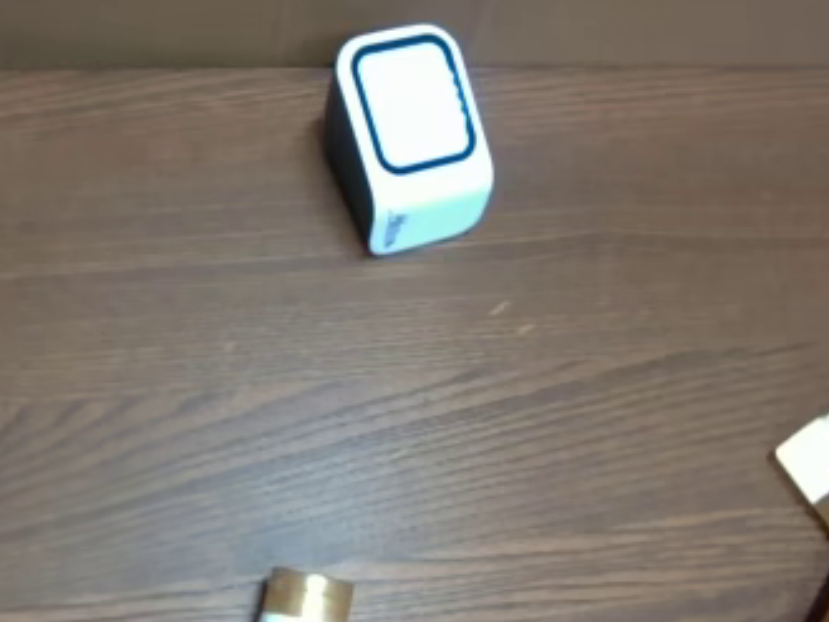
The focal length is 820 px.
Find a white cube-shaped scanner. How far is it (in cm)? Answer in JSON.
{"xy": [406, 144], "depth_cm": 52.9}
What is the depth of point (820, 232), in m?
0.661
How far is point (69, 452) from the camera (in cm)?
50.2
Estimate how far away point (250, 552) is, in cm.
50.2
